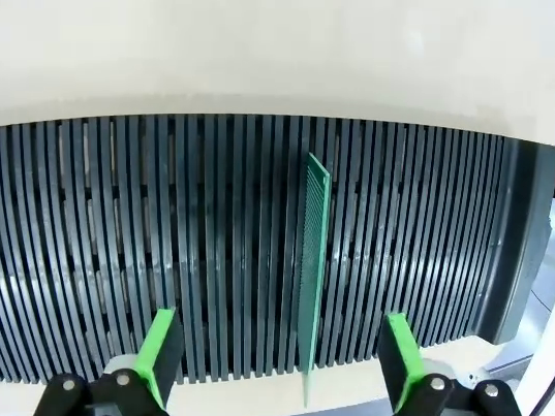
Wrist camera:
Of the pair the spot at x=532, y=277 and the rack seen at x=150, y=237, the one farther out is the spot at x=532, y=277.
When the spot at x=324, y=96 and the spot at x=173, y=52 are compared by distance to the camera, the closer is the spot at x=173, y=52.
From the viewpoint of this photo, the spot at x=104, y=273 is 20 cm away.
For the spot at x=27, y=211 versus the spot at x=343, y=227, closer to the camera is the spot at x=27, y=211.
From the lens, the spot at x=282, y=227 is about 22 cm away.
